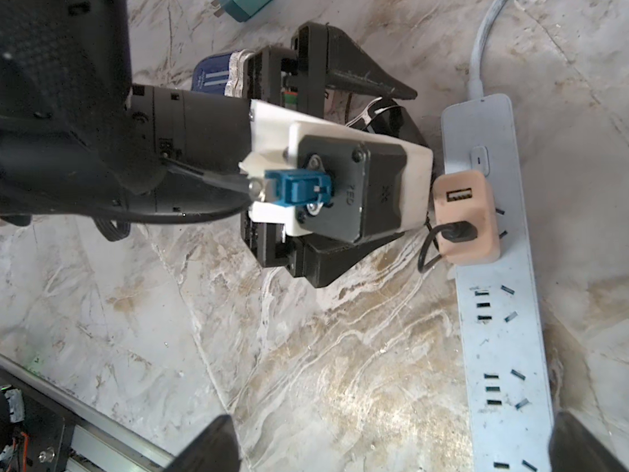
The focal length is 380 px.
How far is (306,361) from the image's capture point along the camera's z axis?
0.978ft

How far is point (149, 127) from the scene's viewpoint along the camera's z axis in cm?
17.5

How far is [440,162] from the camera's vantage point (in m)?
0.250

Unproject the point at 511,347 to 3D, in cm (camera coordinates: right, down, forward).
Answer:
(10.6, 5.6, 18.9)

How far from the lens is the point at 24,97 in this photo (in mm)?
136

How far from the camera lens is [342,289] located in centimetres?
28.6

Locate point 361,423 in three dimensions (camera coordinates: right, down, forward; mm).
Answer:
(35, 121, 267)

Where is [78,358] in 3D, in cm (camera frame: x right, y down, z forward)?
(-23.5, 11.7, 45.9)

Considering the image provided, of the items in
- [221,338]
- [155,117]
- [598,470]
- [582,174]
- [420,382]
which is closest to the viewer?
[598,470]

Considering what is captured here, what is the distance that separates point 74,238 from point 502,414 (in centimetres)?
47.6

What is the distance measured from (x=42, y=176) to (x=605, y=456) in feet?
0.644

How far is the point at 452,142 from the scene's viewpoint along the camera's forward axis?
0.219 m

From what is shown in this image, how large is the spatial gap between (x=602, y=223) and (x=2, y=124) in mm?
272

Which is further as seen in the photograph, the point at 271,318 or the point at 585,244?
the point at 271,318

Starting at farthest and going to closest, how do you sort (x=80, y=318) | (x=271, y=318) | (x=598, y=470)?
(x=80, y=318) > (x=271, y=318) > (x=598, y=470)

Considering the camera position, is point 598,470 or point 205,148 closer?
point 598,470

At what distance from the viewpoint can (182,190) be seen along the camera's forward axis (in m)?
0.180

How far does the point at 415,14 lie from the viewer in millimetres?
272

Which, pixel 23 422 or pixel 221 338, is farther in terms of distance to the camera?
pixel 23 422

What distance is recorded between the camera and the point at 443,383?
23.6cm

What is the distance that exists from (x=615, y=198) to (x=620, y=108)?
51mm

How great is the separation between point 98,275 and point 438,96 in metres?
0.389

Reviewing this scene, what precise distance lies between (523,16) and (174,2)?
369mm
